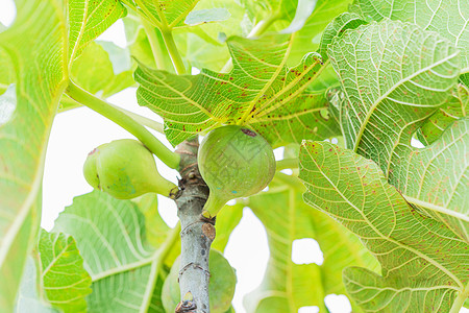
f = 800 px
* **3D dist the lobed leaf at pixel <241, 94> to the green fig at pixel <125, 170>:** 8 cm
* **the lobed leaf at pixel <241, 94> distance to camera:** 43 cm
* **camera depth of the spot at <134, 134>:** 45 cm
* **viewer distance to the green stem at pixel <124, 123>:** 45 cm
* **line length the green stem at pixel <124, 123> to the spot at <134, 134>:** 1 cm
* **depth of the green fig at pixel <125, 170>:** 44 cm
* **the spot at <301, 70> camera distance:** 43 cm
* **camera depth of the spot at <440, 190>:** 40 cm
